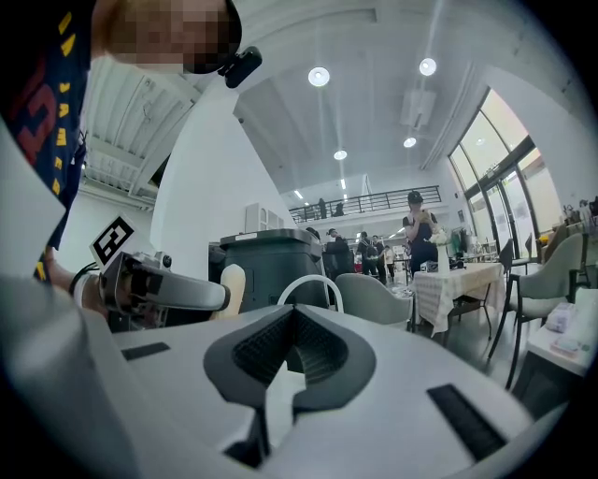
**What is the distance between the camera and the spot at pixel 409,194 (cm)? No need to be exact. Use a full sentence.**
The distance between the lens and the spot at pixel 409,194 is 135 cm.

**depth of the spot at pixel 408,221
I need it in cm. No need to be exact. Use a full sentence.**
In this image, the depth of the spot at pixel 408,221 is roughly 140 cm.

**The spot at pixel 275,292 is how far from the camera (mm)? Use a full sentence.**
In camera coordinates, the spot at pixel 275,292 has a depth of 617 mm.

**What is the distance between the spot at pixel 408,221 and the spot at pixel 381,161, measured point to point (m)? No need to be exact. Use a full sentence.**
The vector from the spot at pixel 408,221 to the spot at pixel 381,161 has a length of 4.94 m.

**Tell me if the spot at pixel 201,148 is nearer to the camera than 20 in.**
No.

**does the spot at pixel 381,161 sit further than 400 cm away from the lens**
Yes.

